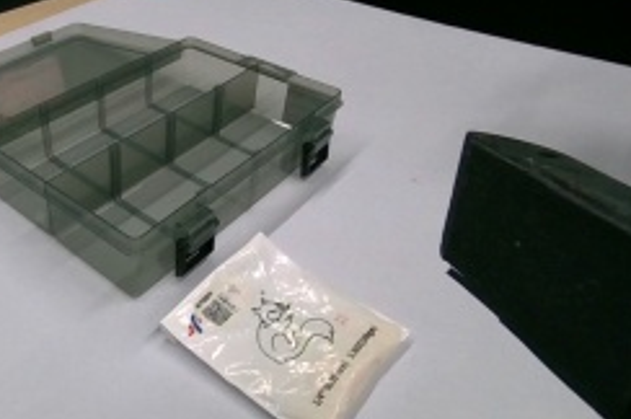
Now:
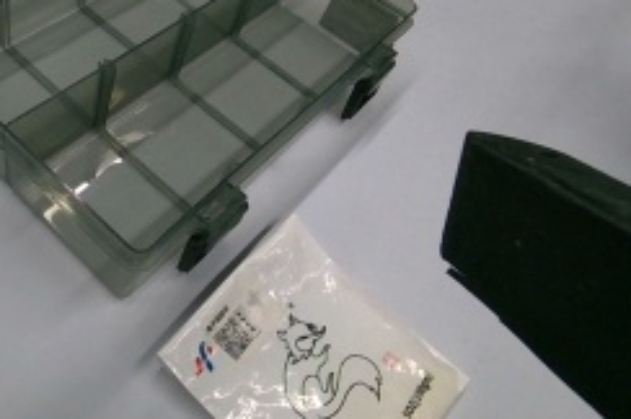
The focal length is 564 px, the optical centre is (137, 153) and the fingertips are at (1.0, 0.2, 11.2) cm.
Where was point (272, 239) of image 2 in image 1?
[245, 249]
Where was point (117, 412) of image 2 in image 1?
[133, 366]
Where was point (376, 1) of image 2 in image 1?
[311, 93]
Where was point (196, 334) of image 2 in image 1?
[188, 310]
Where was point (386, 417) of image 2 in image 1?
[338, 353]
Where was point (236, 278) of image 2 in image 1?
[217, 274]
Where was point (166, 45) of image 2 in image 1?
[159, 139]
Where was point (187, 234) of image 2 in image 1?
[173, 237]
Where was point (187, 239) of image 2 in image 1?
[174, 242]
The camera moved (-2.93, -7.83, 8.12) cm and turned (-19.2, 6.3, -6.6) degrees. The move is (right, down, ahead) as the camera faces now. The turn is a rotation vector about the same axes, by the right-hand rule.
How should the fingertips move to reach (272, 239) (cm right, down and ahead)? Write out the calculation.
In image 1: (245, 249)
Lens distortion: small
With the camera's turn undone = (245, 249) rotated by (19.2, -6.3, 6.6) degrees = (180, 67)
Shift in y = 67 − 239 = -172 px
Pixels from centre = 67 − 153 = -86 px
Depth = (focal length × move down − pixels from centre × move ahead) / shift = (564 × (-7.83) − (-86) × 8.12) / (-172) = (-4416.12 − (-698.32)) / (-172) = -3717.8 / (-172) = 21.6 cm
Right of the camera = (x − centre x) × depth / focal length = (272 − 137) × 21.6 / 564 = 5.2 cm
Down from the camera = (y − centre y) × depth / focal length = (239 − 153) × 21.6 / 564 = 3.3 cm
Offset = (right, down, depth) − fingertips = (5.2, 3.3, 21.6) − (1.0, 0.2, 11.2) = (4.2, 3.1, 10.4) cm
Between the fingers? no
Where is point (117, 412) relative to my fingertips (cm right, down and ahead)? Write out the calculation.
In image 1: (133, 366)
Lens distortion: small
With the camera's turn undone = (133, 366) rotated by (19.2, -6.3, 6.6) degrees = (60, 164)
Shift in y = 164 − 412 = -248 px
Pixels from centre = 164 − 153 = 11 px
Depth = (focal length × move down − pixels from centre × move ahead) / shift = (564 × (-7.83) − 11 × 8.12) / (-248) = (-4416.12 − 89.32) / (-248) = -4505.44 / (-248) = 18.2 cm
Right of the camera = (x − centre x) × depth / focal length = (117 − 137) × 18.2 / 564 = -0.6 cm
Down from the camera = (y − centre y) × depth / focal length = (412 − 153) × 18.2 / 564 = 8.4 cm
Offset = (right, down, depth) − fingertips = (-0.6, 8.4, 18.2) − (1.0, 0.2, 11.2) = (-1.6, 8.2, 7.0) cm
Between the fingers? no
